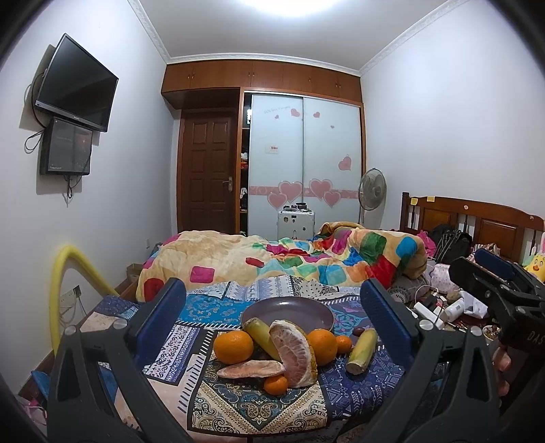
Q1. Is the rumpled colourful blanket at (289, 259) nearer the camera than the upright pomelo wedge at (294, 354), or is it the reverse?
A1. That's the upright pomelo wedge.

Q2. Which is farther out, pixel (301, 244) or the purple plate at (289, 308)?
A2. Pixel (301, 244) is further.

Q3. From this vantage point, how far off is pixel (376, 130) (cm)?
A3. About 207.6 centimetres.

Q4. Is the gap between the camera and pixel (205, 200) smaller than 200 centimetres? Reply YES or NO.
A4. NO.

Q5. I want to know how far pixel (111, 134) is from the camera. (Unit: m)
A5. About 1.167 metres.

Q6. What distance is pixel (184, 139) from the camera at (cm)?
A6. 268.0 centimetres or so.

